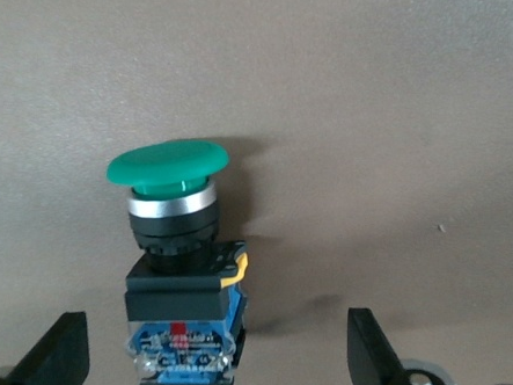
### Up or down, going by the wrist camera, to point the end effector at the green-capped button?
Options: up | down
up

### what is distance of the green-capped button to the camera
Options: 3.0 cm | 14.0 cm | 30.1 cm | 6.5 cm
14.0 cm

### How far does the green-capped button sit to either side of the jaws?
1.4 cm to the left

